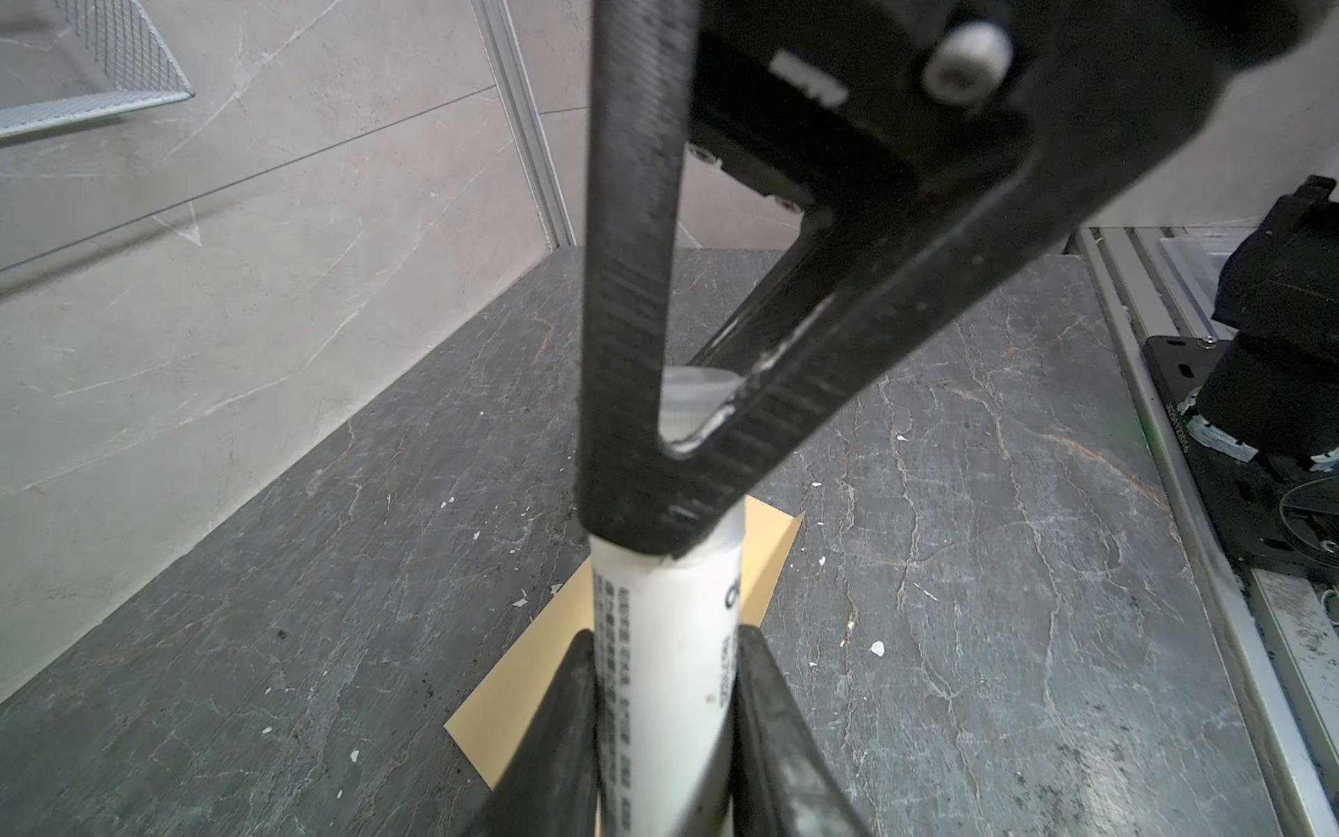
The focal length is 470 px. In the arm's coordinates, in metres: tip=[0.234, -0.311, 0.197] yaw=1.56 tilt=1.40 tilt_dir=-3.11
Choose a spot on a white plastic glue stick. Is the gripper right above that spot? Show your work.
White plastic glue stick: pixel (667, 605)
Where the gripper would land: (665, 666)
Gap right in the picture ≈ 0.007 m
Gap up in the picture ≈ -0.008 m, after correcting for the viewing angle (in raw pixels, the point is above the landing spot)
Picture right, in the arm's axes = (cos(yaw), sin(yaw)) = (cos(1.56), sin(1.56)) = (0.011, 1.000)
Picture up, in the arm's axes = (-sin(yaw), cos(yaw)) = (-1.000, 0.011)
Move = gap right × picture right + gap up × picture up = 0.007 × (0.011, 1.000) + (-0.008) × (-1.000, 0.011) = (0.008, 0.007) m
New position = tip + move = (0.234, -0.311) + (0.008, 0.007) = (0.242, -0.304) m
Length of the move = √(0.008² + 0.007²) = 0.011 m
Lined up (within 0.02 m)? 0.011 < 0.02, so yes
